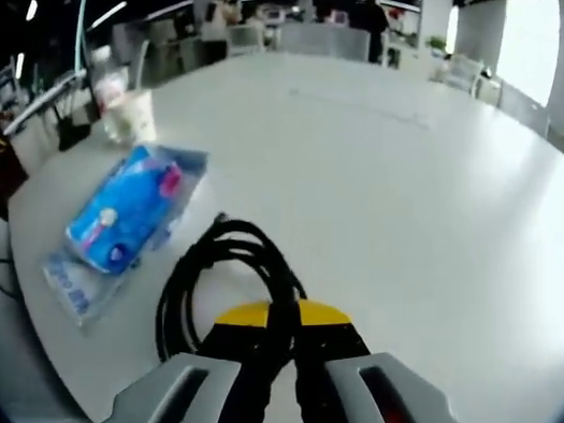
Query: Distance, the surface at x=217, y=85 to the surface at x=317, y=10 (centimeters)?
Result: My estimate is 298.9cm.
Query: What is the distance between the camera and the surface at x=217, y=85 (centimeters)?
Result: Around 49.2cm.
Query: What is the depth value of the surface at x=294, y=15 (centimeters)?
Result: 256.6cm, roughly.
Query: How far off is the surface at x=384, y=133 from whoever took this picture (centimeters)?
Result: It's roughly 31.2cm from the lens.
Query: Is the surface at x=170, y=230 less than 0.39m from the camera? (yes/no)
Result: Yes
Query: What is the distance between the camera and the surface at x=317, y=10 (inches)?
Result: Maybe 84.8in.
